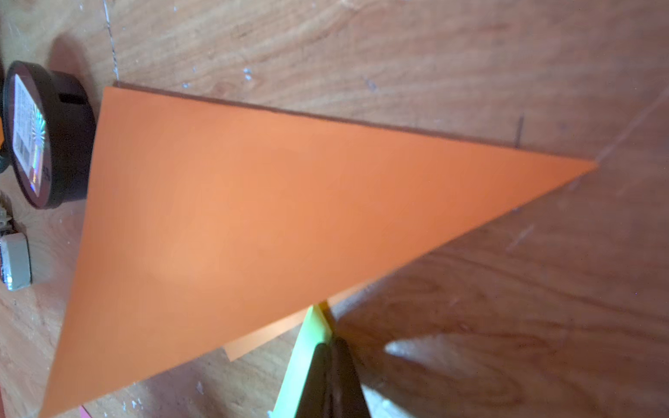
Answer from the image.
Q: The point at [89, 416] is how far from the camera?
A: 25.8 cm
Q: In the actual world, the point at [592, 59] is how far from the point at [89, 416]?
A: 38.6 cm
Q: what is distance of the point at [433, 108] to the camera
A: 7.3 cm
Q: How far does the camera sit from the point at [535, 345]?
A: 7.1 cm
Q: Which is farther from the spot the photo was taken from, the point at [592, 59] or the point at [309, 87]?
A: the point at [309, 87]
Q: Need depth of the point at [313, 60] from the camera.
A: 8.8 cm
